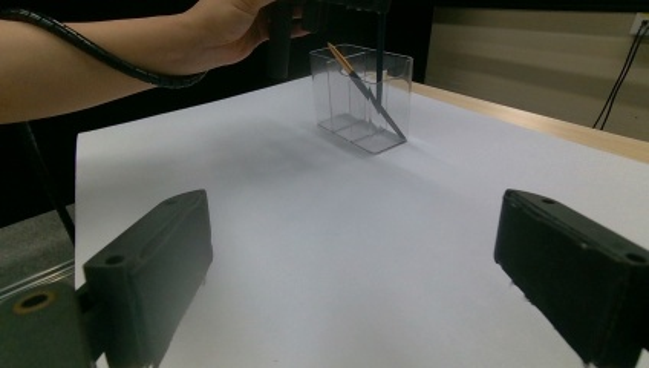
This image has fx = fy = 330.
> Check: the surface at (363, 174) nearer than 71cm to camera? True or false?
True
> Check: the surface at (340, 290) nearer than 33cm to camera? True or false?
True
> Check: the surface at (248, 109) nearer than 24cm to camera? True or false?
False
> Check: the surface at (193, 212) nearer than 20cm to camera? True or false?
True
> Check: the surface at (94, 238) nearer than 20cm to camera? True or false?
False
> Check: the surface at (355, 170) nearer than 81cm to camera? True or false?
True
